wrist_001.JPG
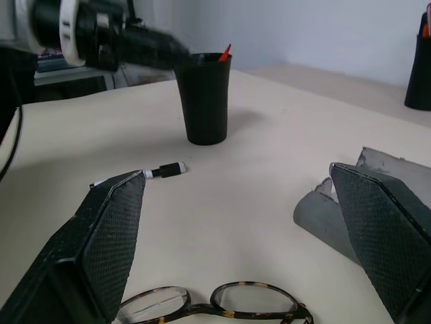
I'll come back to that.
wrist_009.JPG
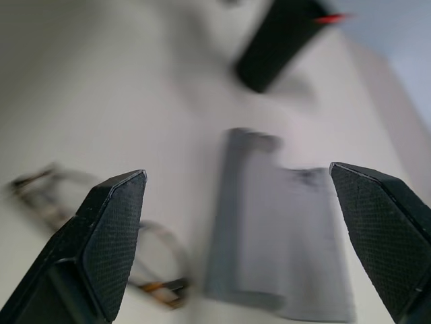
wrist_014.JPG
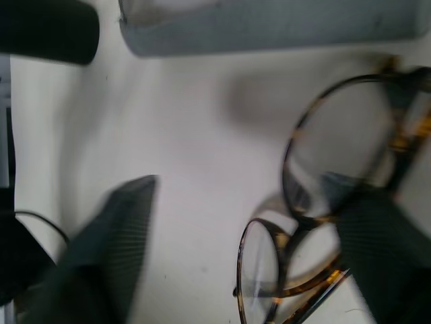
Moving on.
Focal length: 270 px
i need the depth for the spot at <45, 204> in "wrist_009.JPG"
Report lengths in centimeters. 16.4
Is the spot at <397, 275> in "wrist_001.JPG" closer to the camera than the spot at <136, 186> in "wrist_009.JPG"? yes
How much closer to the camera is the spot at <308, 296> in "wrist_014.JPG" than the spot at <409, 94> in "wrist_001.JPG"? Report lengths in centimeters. 34.7
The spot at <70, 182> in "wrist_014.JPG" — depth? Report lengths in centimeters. 32.5
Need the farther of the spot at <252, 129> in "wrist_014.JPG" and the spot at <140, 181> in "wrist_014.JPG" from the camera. spot at <252, 129> in "wrist_014.JPG"
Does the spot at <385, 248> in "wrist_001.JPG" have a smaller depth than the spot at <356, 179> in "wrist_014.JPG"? yes
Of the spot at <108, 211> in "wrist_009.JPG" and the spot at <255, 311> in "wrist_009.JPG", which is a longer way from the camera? spot at <255, 311> in "wrist_009.JPG"
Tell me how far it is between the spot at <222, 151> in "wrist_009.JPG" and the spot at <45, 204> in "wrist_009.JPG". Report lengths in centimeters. 15.2
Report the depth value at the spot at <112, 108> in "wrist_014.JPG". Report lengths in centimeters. 24.1
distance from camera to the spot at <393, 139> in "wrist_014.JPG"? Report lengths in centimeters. 8.7
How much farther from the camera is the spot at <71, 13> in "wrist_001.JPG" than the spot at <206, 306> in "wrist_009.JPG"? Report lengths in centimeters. 5.7
